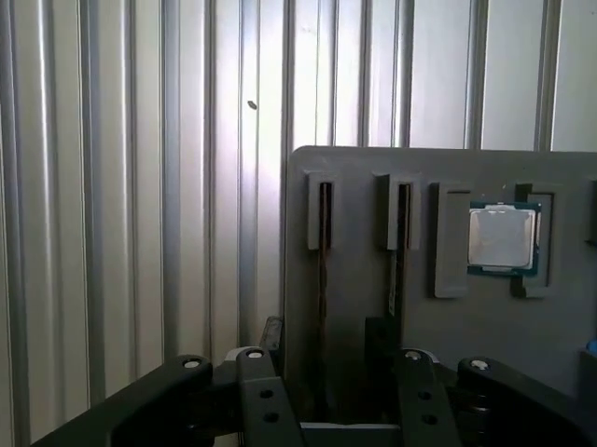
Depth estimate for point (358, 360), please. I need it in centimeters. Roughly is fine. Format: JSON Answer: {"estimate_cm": 19}
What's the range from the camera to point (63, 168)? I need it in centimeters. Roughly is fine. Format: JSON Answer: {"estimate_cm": 19}
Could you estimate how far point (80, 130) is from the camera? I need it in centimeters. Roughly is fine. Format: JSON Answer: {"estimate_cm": 19}
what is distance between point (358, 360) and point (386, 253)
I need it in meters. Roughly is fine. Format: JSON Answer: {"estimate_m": 0.06}
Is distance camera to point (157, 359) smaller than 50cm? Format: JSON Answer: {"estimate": true}
